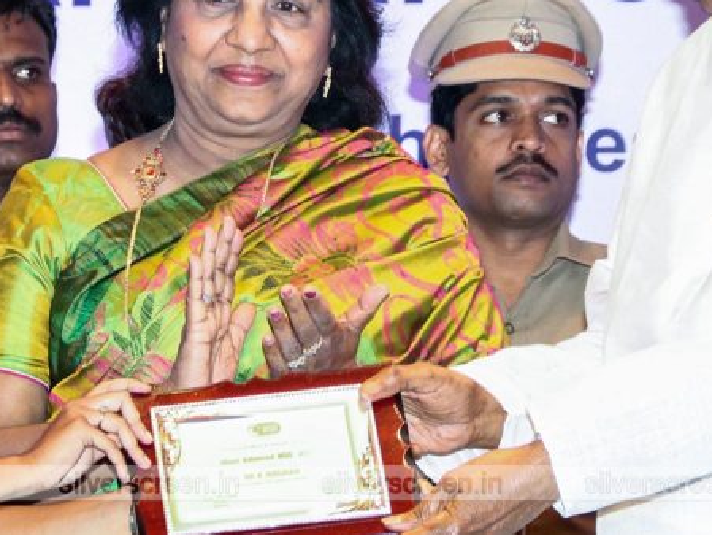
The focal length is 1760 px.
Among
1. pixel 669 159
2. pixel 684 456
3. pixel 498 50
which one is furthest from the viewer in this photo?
pixel 498 50

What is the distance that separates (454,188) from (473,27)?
0.44 meters

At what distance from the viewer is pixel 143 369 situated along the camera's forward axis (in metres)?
3.23

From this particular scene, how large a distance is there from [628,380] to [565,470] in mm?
162

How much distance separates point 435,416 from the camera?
314cm

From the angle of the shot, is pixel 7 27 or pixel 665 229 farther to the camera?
pixel 7 27

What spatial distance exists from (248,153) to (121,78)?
1.71ft

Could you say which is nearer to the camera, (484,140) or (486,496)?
(486,496)

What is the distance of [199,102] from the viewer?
345cm

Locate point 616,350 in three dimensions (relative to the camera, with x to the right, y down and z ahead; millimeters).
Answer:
(439, 139, 2997)

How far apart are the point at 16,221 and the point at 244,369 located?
0.54 meters

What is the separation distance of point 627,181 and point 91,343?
1.03m

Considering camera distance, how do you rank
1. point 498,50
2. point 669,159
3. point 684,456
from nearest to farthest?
point 684,456
point 669,159
point 498,50

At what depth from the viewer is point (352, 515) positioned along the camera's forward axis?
2.76m

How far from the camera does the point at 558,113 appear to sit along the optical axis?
4.71m

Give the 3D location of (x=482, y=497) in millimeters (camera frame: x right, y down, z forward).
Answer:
(187, 340, 2628)

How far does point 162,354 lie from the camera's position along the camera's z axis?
10.7ft

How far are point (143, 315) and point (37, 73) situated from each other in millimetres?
1754

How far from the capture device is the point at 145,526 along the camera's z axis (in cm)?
279

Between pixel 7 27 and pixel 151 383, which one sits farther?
pixel 7 27

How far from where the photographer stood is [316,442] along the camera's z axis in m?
2.75

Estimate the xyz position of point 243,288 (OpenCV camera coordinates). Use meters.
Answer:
(-0.21, 0.04, 3.29)

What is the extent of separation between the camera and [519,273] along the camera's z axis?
467 centimetres
